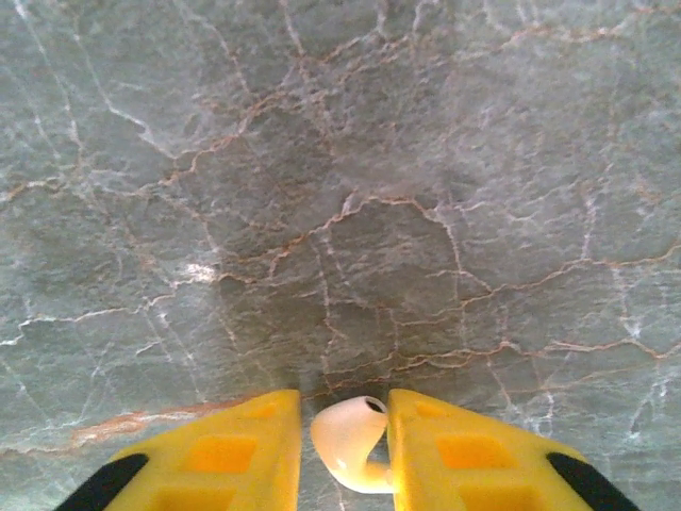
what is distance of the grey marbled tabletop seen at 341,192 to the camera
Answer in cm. 7.2 centimeters.
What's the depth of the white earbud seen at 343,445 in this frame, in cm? 8.8 centimeters.
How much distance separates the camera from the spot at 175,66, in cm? 6.3 centimeters.
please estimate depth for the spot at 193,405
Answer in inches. 3.7 inches.
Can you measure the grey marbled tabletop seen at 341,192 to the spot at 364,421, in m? 0.049 meters.
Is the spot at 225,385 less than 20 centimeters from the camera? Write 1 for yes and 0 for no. 1
